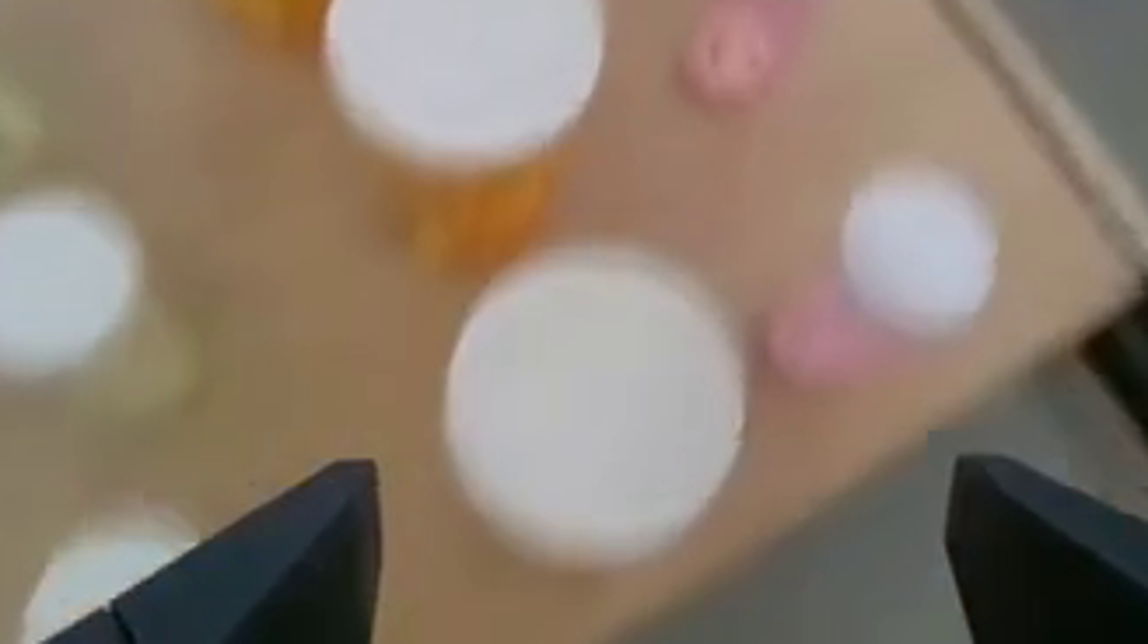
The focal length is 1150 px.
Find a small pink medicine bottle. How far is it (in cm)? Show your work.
Pixel: (897, 299)
Endpoints: (841, 257), (957, 335)
Apparent span = √((957 - 841)² + (335 - 257)²) = 140 px
Actual span ≈ 2.3 cm
Distance = focal length × actual span / apparent span = 1150 × 2.3 / 140 = 18.9 cm
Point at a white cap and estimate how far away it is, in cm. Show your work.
Pixel: (596, 386)
Endpoints: (595, 246), (595, 565)
Apparent span = 565 - 246 = 319 px
Actual span ≈ 4.9 cm
Distance = focal length × actual span / apparent span = 1150 × 4.9 / 319 = 17.7 cm
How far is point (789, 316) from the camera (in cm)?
23.8
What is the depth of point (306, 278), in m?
0.24
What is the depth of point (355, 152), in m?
0.24
